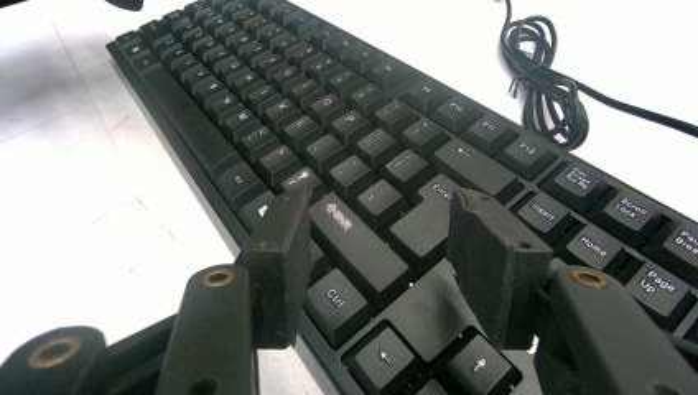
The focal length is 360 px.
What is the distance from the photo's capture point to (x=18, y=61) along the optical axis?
29.5cm

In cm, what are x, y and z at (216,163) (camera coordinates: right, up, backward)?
(-6.2, 1.5, -16.7)

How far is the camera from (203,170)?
171mm

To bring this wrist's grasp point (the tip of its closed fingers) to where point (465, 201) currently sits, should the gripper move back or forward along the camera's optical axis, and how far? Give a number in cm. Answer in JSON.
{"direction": "back", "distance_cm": 2.3}

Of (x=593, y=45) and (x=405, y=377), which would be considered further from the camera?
(x=593, y=45)

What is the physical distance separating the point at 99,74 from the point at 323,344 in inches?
10.80

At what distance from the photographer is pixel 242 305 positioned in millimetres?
63

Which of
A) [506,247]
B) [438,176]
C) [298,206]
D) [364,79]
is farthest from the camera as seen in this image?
[364,79]

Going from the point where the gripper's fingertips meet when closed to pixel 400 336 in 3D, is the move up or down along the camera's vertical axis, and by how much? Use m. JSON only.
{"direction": "down", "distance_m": 0.038}

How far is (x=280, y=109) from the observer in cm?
18.3

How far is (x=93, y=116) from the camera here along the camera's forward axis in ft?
0.77

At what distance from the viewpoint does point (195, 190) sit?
18.4 cm

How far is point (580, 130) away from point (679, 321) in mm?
83

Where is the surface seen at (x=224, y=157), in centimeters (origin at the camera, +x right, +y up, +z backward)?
(-5.8, 1.9, -16.9)

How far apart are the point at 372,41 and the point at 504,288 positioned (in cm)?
22.2

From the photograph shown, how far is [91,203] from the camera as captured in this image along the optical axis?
0.19m

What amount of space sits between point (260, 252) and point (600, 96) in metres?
0.16

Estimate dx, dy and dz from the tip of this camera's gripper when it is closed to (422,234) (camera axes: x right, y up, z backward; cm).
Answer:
(1.8, -0.7, -1.7)

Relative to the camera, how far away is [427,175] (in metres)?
0.15

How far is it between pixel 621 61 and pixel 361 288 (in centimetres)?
21.4

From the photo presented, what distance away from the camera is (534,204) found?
5.12 inches

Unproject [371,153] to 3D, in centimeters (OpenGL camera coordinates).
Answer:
(1.0, 1.9, -15.5)

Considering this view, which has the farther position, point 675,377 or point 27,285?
point 27,285

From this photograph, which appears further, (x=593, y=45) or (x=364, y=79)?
(x=593, y=45)

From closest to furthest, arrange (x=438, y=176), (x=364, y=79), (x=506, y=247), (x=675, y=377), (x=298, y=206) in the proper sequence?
(x=675, y=377), (x=506, y=247), (x=298, y=206), (x=438, y=176), (x=364, y=79)

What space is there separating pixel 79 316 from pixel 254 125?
4.38 inches

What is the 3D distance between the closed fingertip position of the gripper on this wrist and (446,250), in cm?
3.1
